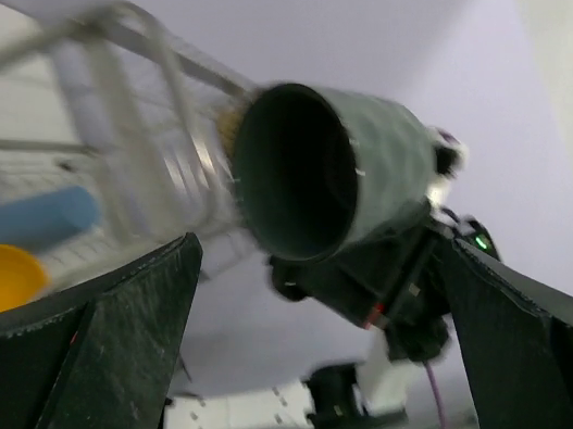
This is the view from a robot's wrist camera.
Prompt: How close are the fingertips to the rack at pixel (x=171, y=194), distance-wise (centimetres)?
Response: ~25.5 centimetres

